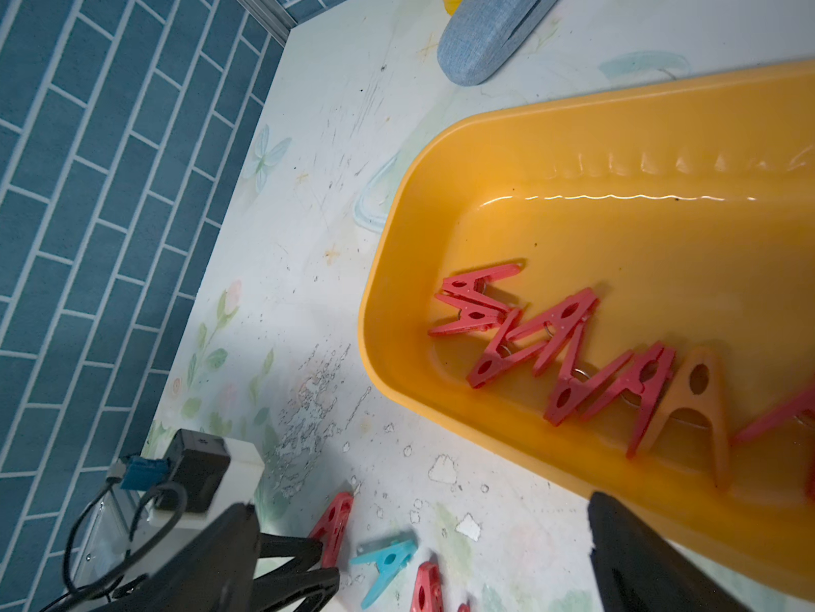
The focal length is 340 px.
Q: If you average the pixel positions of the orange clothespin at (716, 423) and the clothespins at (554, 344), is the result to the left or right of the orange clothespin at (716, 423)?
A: Left
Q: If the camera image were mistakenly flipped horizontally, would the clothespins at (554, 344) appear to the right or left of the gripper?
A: Left
